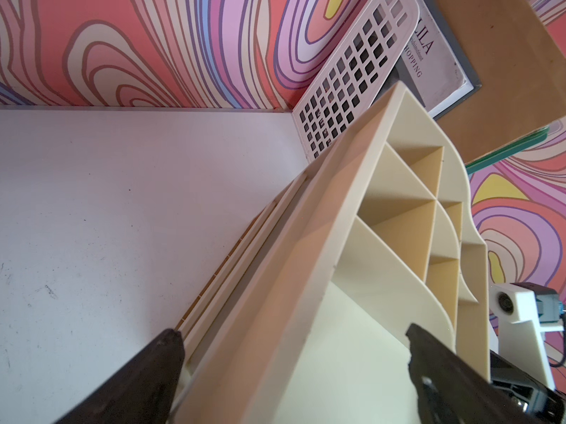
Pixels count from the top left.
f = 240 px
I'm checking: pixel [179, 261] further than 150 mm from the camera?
Yes
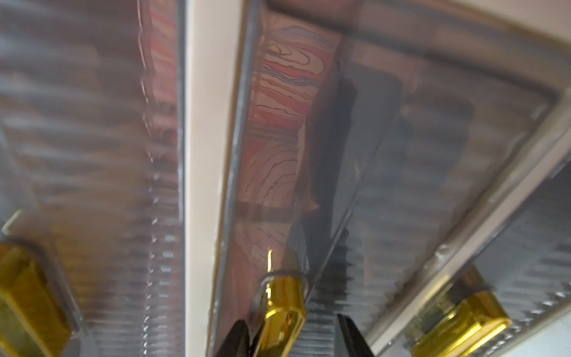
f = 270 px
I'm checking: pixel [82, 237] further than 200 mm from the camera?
No
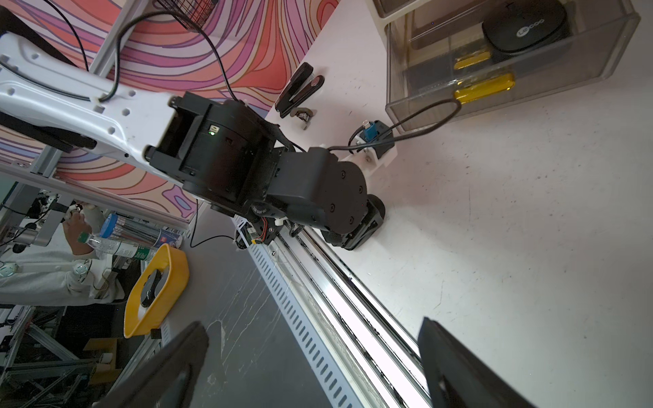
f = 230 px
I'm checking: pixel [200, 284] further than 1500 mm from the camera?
No
